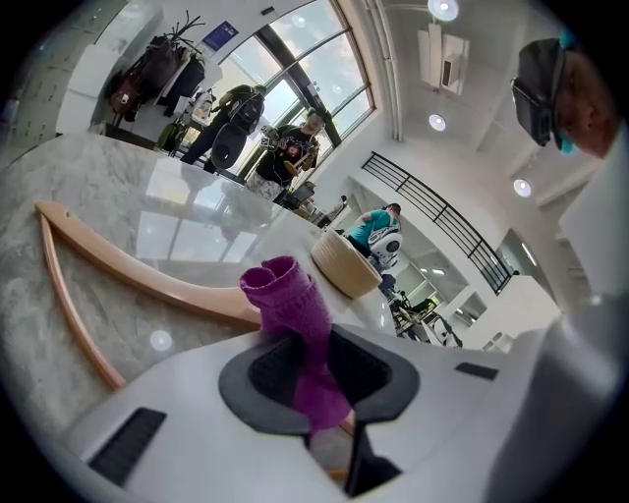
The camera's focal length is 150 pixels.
Question: In this picture, how far from the camera is point 329,124?
[1] 149 cm
[2] 315 cm
[3] 1398 cm
[4] 664 cm
Answer: 2

Question: In this picture, how far from the camera is point 291,302?
[1] 6 cm
[2] 12 cm
[3] 9 cm
Answer: 3

Question: In this picture, how far from the camera is point 344,356?
[1] 9 cm
[2] 18 cm
[3] 37 cm
[4] 75 cm
Answer: 1

Question: In this picture, how far from the camera is point 420,148?
[1] 788 cm
[2] 388 cm
[3] 94 cm
[4] 191 cm
Answer: 2

Question: In this picture, how far from the camera is point 239,163?
[1] 515 cm
[2] 277 cm
Answer: 2

Question: In this picture, how far from the camera is point 304,266?
[1] 4 cm
[2] 8 cm
[3] 33 cm
[4] 16 cm
Answer: 3

Question: Now find how far point 344,356 is from point 304,266.
[1] 25 cm
[2] 14 cm
Answer: 1

